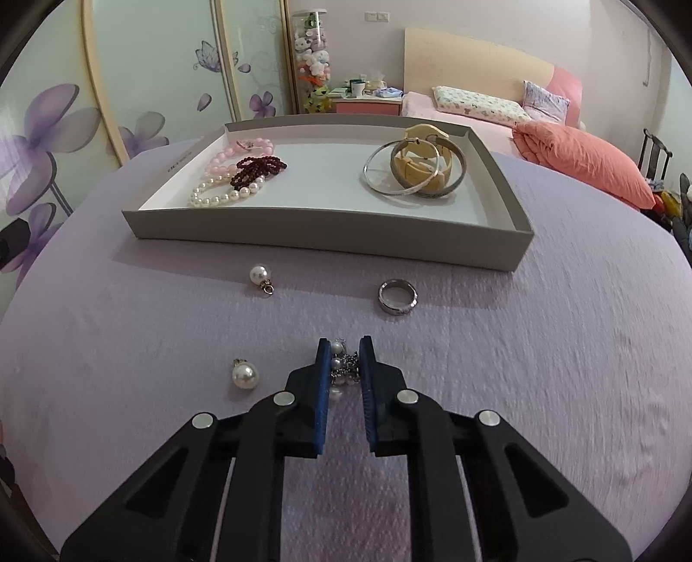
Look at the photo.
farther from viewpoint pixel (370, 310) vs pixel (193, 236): pixel (193, 236)
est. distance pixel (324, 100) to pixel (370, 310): 2014 mm
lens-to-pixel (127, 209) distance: 179 mm
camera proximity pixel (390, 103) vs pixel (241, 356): pixel (241, 356)
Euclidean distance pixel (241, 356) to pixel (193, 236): 110 mm
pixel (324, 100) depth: 1632 mm
